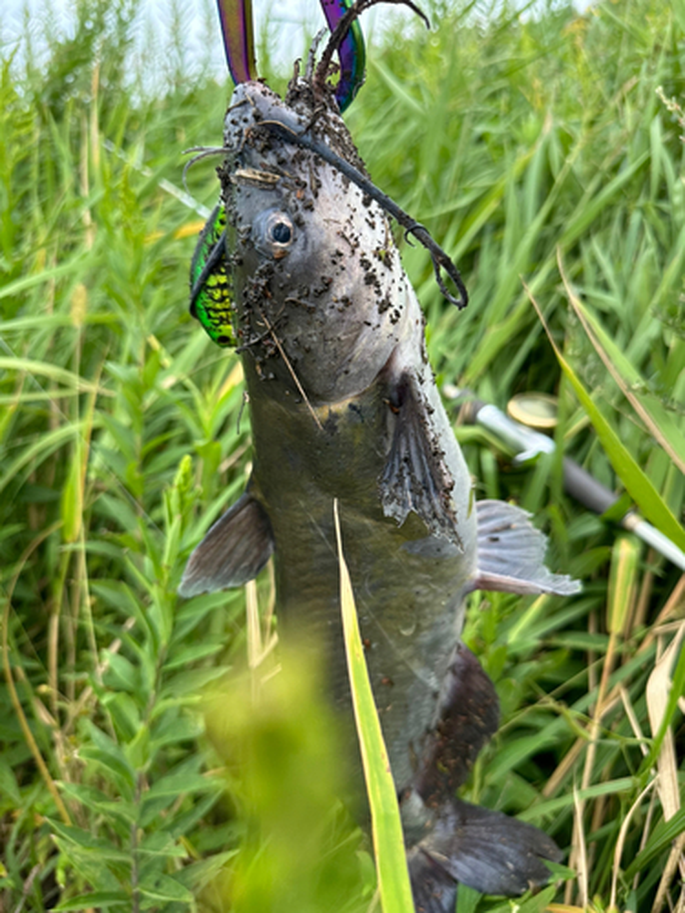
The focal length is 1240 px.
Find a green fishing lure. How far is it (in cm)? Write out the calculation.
Location: (212, 282)
Endpoints: (214, 209), (218, 344)
Size in the image = √((218 − 214)² + (344 − 209)²) = 135 px
Physical size ≈ 4.8 cm
Distance from the camera = focal length × physical size ÷ size in the image = 1240 × 4.8 ÷ 135 = 44.1 cm
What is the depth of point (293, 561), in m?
0.47
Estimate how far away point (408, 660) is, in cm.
49.6
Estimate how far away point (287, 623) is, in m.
0.50
